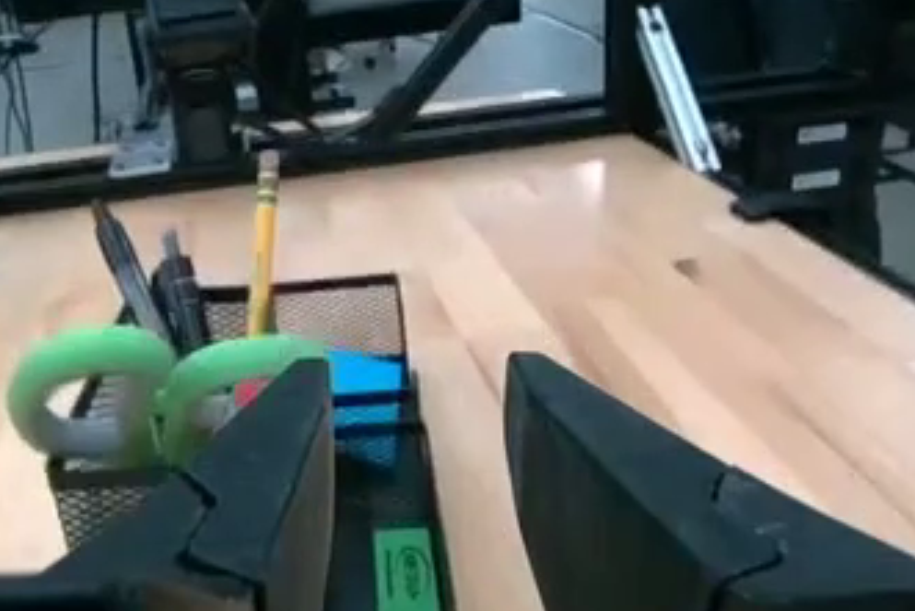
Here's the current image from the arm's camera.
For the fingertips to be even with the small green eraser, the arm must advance 15 cm.
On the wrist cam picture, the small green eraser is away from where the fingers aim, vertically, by 16 cm down.
